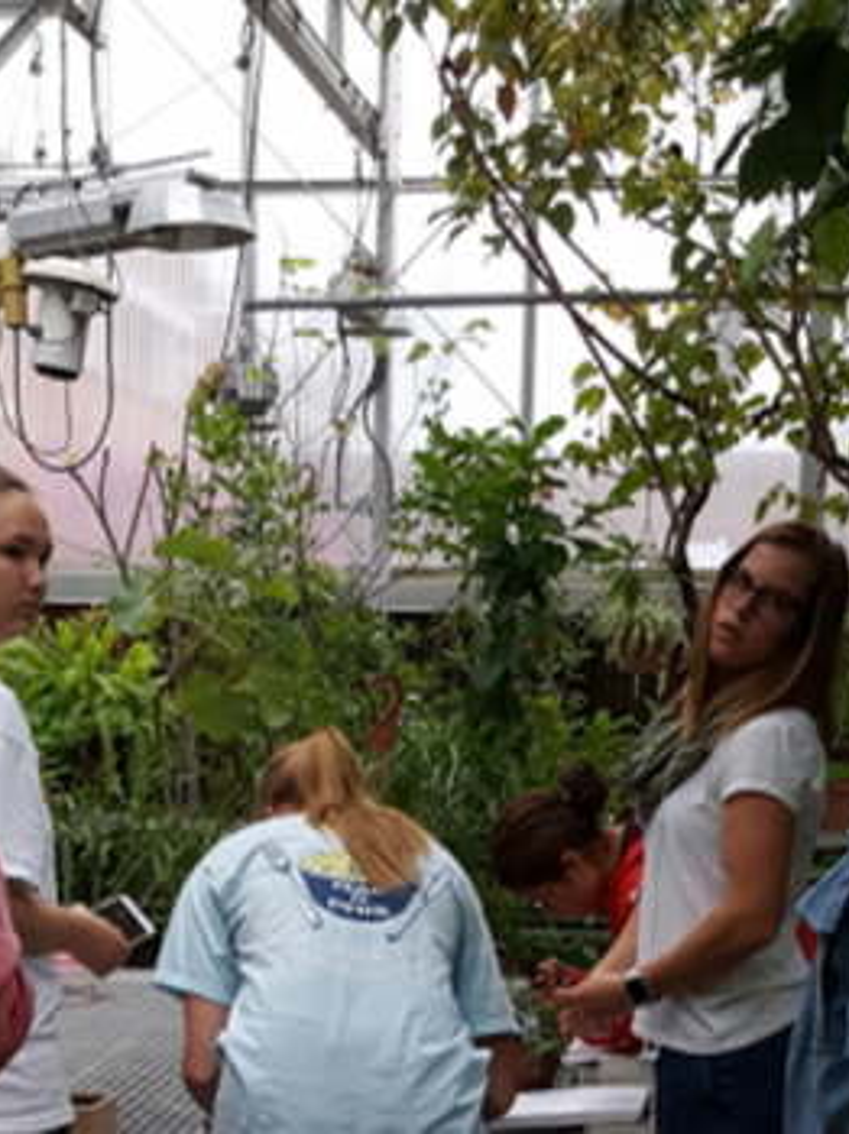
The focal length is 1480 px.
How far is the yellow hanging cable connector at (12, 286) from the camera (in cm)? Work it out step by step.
Endpoints: (12, 252), (15, 329)
True size ~ 18.9 cm
Size in the image = sqrt((15 - 12)**2 + (329 - 252)**2) = 77 px
Distance = focal length * true size / size in the image = 1480 * 18.9 / 77 = 363.3 cm
